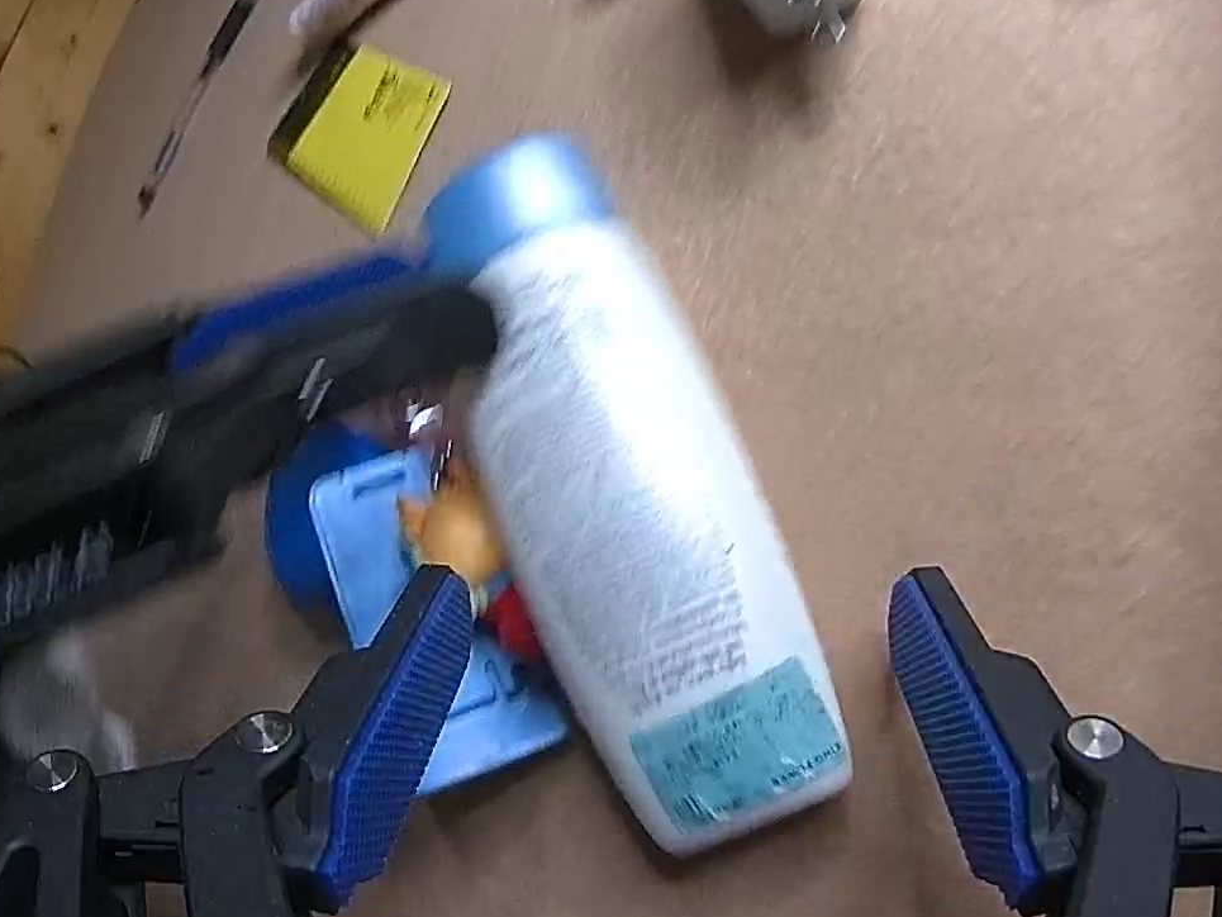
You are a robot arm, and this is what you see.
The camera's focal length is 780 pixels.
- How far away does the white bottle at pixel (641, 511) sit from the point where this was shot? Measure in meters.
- 0.128 meters
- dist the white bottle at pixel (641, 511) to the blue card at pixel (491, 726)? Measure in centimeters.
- 6.6 centimeters
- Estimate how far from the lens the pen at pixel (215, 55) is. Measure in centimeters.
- 32.0 centimeters
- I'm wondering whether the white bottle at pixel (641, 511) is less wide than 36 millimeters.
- No
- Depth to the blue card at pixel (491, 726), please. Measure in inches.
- 6.0 inches
